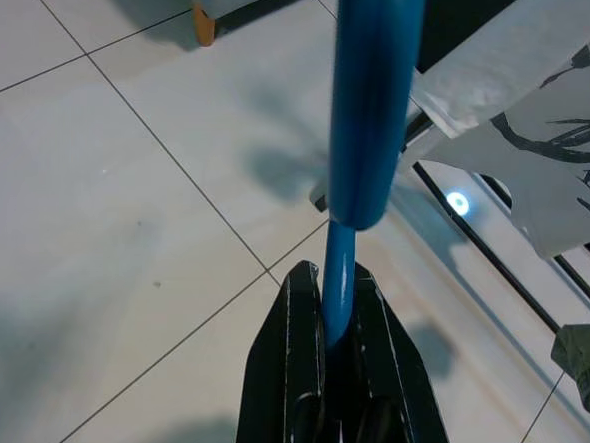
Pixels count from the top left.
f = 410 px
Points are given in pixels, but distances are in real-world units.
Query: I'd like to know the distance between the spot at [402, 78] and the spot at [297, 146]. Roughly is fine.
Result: 82 centimeters.
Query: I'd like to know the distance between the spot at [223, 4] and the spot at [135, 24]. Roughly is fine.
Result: 23 centimeters.
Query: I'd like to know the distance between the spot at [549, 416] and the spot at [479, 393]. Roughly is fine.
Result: 17 centimeters.
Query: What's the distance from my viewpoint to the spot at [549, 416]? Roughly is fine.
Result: 82 centimeters.
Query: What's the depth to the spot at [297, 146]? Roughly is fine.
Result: 86 centimeters.
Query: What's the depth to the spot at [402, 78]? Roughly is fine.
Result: 6 centimeters.
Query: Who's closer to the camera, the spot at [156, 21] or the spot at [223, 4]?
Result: The spot at [223, 4].
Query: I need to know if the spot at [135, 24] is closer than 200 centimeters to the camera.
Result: Yes.
